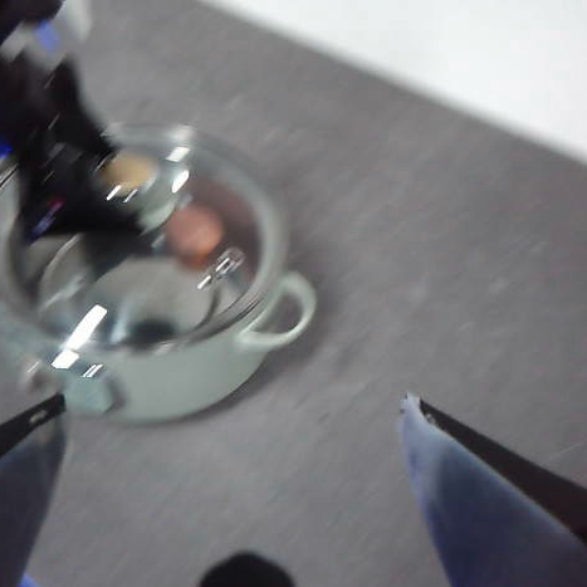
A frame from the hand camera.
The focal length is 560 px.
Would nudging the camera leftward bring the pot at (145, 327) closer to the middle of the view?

yes

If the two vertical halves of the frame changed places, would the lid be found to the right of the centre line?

yes

